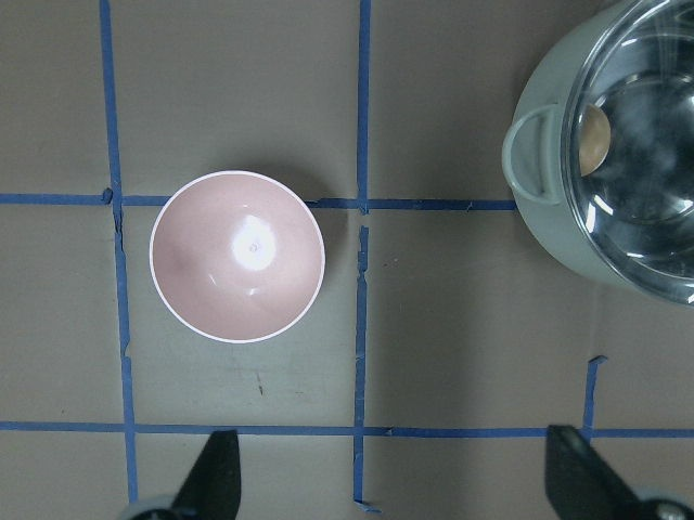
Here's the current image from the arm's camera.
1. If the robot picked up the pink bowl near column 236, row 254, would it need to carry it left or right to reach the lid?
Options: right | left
right
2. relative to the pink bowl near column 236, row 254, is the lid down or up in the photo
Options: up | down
up
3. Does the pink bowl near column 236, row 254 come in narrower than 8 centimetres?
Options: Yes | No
No
